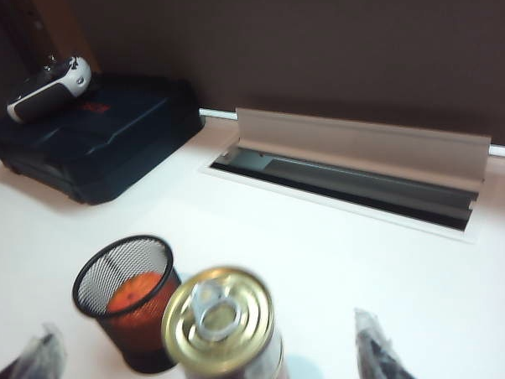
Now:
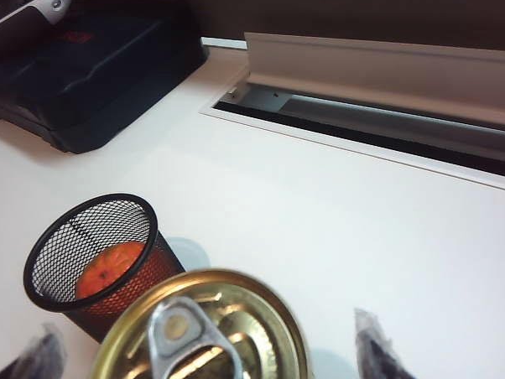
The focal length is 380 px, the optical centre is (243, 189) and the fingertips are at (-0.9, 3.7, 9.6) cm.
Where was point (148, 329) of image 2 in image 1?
[191, 296]
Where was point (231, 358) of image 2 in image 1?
[235, 307]
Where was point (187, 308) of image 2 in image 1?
[211, 284]
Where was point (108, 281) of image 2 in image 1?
[134, 300]
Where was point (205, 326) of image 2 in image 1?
[221, 293]
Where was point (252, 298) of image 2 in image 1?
[247, 282]
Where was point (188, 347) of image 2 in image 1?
[212, 302]
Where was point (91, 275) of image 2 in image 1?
[119, 296]
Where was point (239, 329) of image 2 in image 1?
[239, 296]
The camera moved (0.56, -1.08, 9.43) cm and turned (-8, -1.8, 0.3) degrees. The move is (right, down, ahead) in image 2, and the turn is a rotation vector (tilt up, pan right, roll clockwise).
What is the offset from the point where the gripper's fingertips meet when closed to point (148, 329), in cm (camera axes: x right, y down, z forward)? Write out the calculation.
Match in image 1: (191, 296)
Lens distortion: small
Corrected for the turn = (191, 296) rotated by (8, 1.8, -0.3) degrees = (205, 240)
Parallax in y = 240 - 329 = -89 px
Pixels from centre = 240 - 189 = 51 px
Depth = (focal length × move down - pixels from centre × move ahead) / parallax = (380 × (-1.08) - 51 × 9.43) / (-89) = (-410.4 - 480.93) / (-89) = -891.33 / (-89) = 10.0 cm
Right of the camera = (x - centre x) × depth / focal length = (148 - 243) × 10.0 / 380 = -2.5 cm
Down from the camera = (y - centre y) × depth / focal length = (329 - 189) × 10.0 / 380 = 3.7 cm
Offset = (right, down, depth) - fingertips = (-2.5, 3.7, 10.0) - (-0.9, 3.7, 9.6) = (-1.6, 0.0, 0.4) cm
If I closed now, would that point be between the fingertips? yes
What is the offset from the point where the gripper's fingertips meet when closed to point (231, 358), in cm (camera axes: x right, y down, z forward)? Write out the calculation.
Match in image 1: (235, 307)
Lens distortion: small
Corrected for the turn = (235, 307) rotated by (8, 1.8, -0.3) degrees = (247, 251)
Parallax in y = 251 - 358 = -107 px
Pixels from centre = 251 - 189 = 62 px
Depth = (focal length × move down - pixels from centre × move ahead) / parallax = (380 × (-1.08) - 62 × 9.43) / (-107) = (-410.4 - 584.66) / (-107) = -995.06 / (-107) = 9.3 cm
Right of the camera = (x - centre x) × depth / focal length = (231 - 243) × 9.3 / 380 = -0.3 cm
Down from the camera = (y - centre y) × depth / focal length = (358 - 189) × 9.3 / 380 = 4.1 cm
Offset = (right, down, depth) - fingertips = (-0.3, 4.1, 9.3) - (-0.9, 3.7, 9.6) = (0.6, 0.4, -0.3) cm
If I closed now, would that point be between the fingertips? yes
